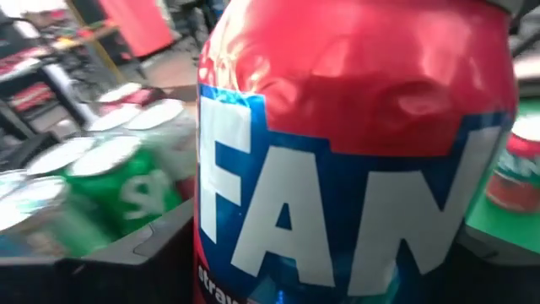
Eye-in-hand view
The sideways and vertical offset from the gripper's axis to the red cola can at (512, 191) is 29.8 centimetres to the right and 10.8 centimetres down.
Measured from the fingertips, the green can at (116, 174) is 16.7 centimetres away.
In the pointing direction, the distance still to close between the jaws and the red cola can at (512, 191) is 21.5 centimetres.
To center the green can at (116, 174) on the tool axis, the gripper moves 13.2 centimetres to the left and 3.2 centimetres down.
